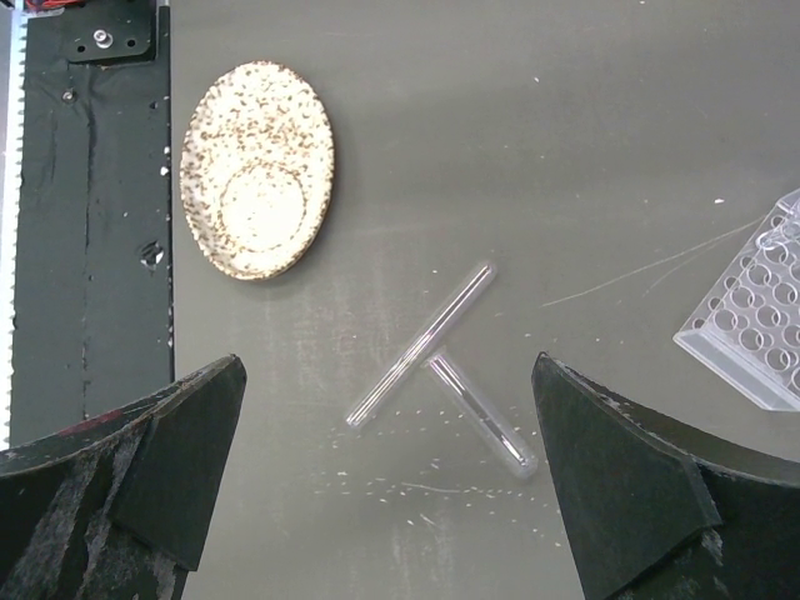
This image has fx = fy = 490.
Which side of the test tube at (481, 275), left or right, should a spoon go if it must sit between the test tube and the round speckled disc in the picture?
[A] left [B] right
Answer: A
Wiping the photo from its left edge toward its right edge, which gets reached sooner, the test tube or the round speckled disc?
[A] the round speckled disc [B] the test tube
Answer: A
